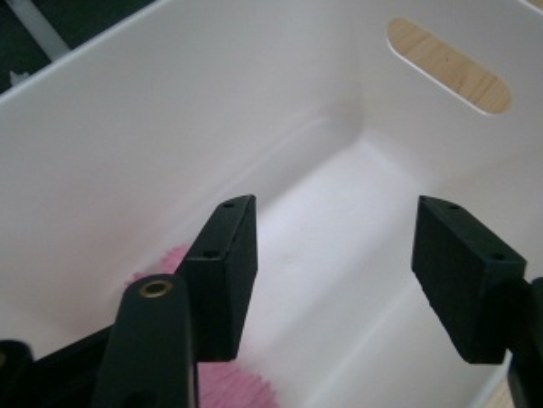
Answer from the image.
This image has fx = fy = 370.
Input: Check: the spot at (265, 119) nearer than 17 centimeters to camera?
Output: Nope.
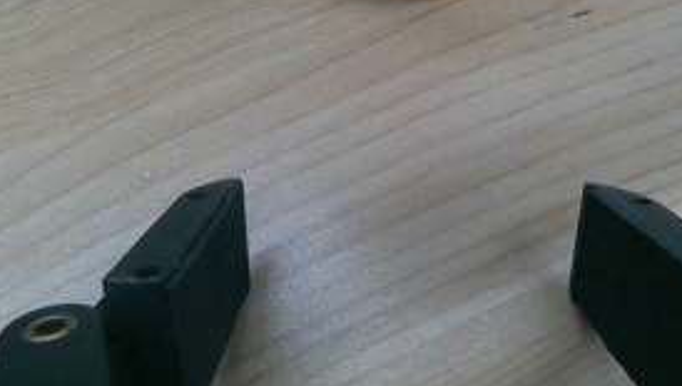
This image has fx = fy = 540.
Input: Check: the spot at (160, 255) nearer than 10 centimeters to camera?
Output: Yep.
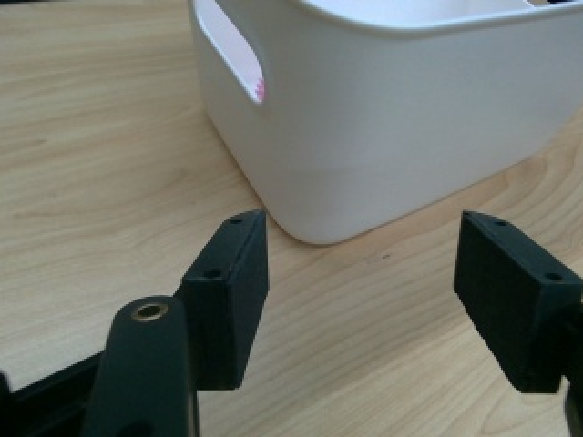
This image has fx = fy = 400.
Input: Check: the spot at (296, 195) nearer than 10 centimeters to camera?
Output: Nope.
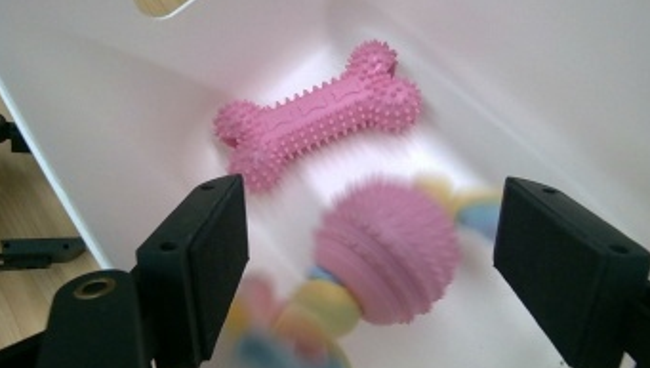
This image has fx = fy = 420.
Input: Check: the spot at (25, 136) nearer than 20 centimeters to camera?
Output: Yep.
